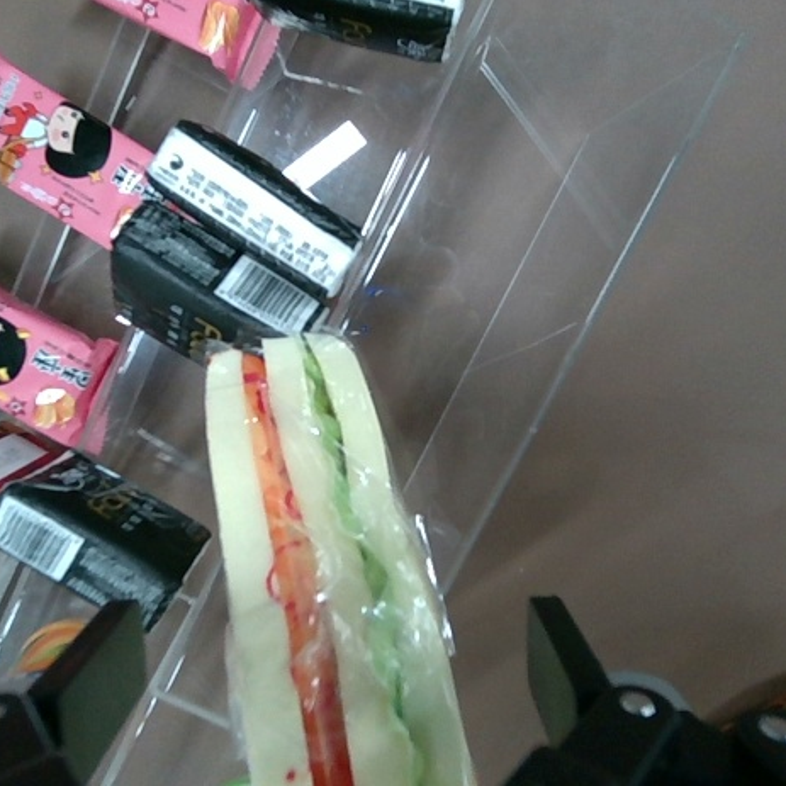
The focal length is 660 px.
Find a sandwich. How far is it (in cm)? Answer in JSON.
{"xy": [338, 666], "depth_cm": 14.9}
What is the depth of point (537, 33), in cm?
34.3
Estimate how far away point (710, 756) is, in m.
0.091
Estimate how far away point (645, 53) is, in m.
0.344
